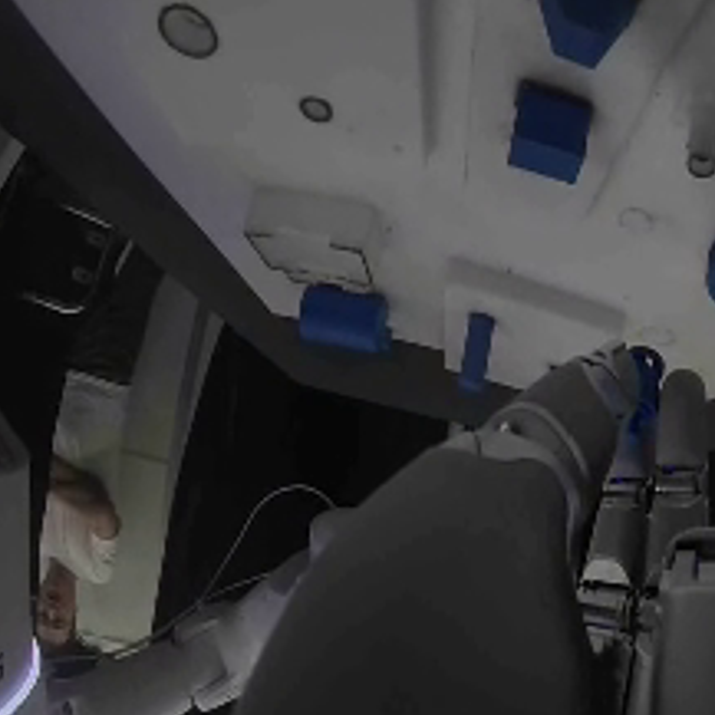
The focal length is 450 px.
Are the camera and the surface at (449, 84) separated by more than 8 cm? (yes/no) Yes.
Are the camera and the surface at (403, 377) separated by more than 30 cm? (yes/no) Yes.
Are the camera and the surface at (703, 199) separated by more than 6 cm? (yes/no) Yes.
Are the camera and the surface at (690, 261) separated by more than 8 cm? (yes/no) Yes.
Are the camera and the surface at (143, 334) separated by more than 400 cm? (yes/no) No.
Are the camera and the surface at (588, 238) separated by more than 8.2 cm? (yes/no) Yes.
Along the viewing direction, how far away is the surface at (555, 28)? 8.8 cm.
